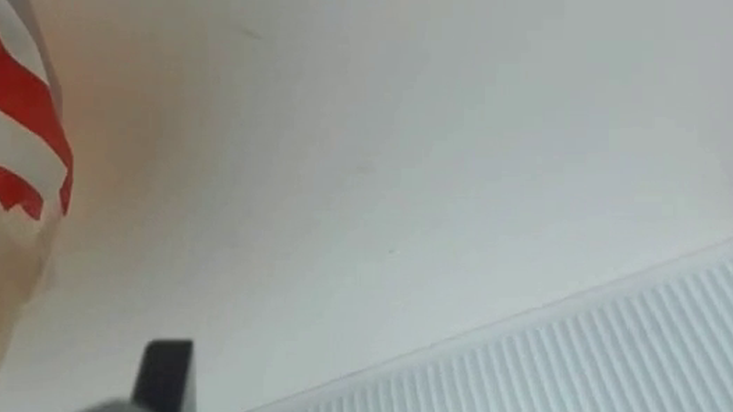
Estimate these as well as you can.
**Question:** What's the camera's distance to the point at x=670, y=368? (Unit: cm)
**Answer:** 44.0 centimetres

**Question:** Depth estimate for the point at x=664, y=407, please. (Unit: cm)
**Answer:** 42.6 centimetres

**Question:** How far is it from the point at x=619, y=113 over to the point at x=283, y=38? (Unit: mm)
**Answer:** 148 millimetres

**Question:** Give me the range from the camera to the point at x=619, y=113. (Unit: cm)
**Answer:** 45.1 centimetres

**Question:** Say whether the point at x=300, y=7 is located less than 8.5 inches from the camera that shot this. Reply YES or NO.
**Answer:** NO

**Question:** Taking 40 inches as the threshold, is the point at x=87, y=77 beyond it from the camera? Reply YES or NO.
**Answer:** NO

